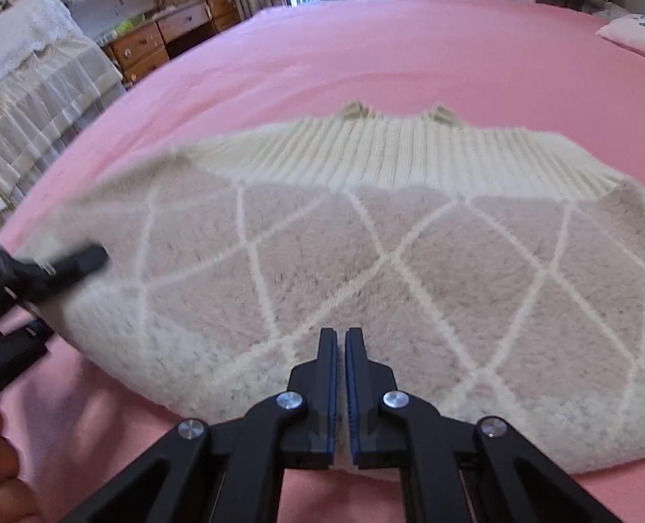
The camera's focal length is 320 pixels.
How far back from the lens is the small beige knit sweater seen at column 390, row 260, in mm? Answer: In this image, the depth of the small beige knit sweater seen at column 390, row 260 is roughly 157 mm.
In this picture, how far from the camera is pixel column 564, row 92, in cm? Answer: From the viewpoint of this photo, pixel column 564, row 92 is 29.7 cm away.
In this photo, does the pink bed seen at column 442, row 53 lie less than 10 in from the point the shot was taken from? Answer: No
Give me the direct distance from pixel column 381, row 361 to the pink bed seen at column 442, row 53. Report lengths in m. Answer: Taking depth into account, pixel column 381, row 361 and the pink bed seen at column 442, row 53 are 0.502 m apart.
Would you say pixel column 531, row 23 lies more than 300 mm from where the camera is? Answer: Yes
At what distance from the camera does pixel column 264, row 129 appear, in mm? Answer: In camera coordinates, pixel column 264, row 129 has a depth of 287 mm.
